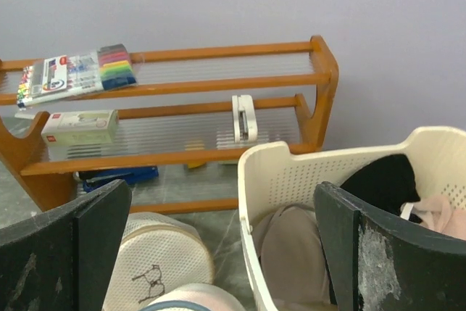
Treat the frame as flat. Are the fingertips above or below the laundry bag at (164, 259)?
above
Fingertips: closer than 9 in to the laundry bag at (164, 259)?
nope
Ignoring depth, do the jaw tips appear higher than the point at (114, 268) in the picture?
yep
